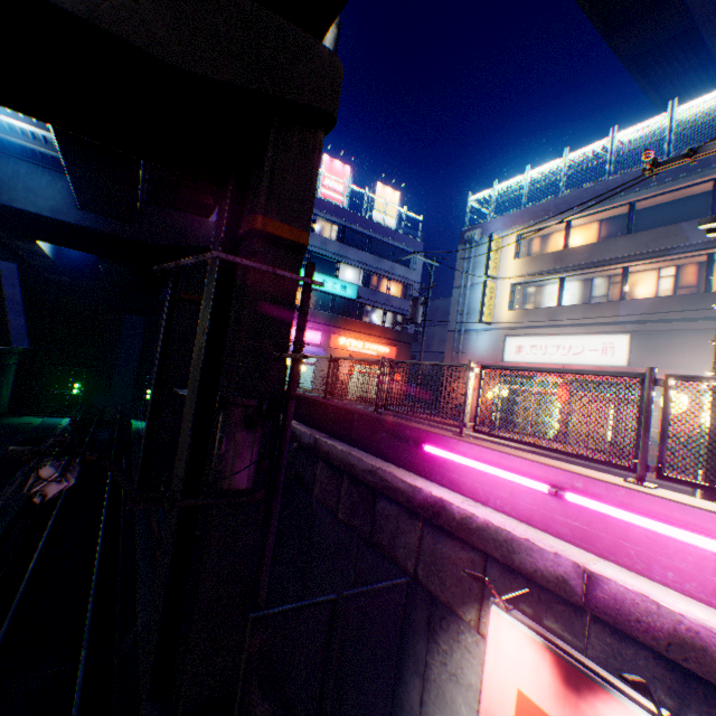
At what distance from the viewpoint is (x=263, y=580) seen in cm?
689

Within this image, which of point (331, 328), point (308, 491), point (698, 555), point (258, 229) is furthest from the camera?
point (331, 328)

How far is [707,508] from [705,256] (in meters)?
15.6

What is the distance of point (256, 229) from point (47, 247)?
28.6m

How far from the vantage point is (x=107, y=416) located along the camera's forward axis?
44.4 metres

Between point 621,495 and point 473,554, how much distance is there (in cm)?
194

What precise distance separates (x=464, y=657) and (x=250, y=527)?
539 centimetres

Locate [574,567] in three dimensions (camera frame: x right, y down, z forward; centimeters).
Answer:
(216, 209, 356)

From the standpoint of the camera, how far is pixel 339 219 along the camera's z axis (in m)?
30.0

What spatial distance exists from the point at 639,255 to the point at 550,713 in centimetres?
1789

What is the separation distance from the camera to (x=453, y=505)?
4.90 metres

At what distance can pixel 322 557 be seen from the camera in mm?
7871

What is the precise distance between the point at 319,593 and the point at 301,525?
1.57m

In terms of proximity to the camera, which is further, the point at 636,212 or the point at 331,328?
the point at 331,328

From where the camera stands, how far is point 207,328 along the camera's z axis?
8562 mm

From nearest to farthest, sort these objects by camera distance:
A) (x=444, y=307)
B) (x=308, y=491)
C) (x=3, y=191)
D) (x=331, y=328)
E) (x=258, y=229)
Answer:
1. (x=258, y=229)
2. (x=308, y=491)
3. (x=3, y=191)
4. (x=331, y=328)
5. (x=444, y=307)

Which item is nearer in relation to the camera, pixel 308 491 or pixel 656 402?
pixel 308 491

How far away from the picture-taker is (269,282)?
332 inches

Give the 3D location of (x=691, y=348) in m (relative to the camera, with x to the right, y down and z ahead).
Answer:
(12.88, -0.37, 13.81)

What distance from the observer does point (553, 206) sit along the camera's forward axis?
19203mm

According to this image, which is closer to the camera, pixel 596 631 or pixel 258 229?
pixel 596 631

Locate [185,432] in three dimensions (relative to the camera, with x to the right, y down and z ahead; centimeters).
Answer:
(-436, 188, 904)

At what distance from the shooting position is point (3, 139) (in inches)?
552
